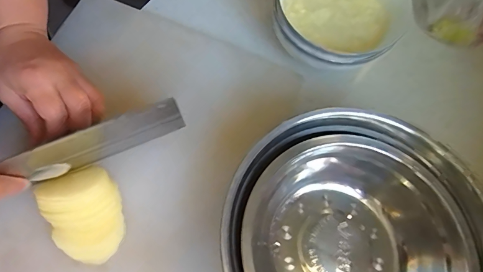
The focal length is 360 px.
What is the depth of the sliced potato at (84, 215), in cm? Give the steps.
Edges: (69, 173), (101, 264)
True span ≈ 9.8 cm
Span in pixels = sqrt((101 - 69)^2 + (264 - 173)^2) = 96 px
Distance from the camera = focal length * true span / span in pixels = 360 * 9.8 / 96 = 36.8 cm
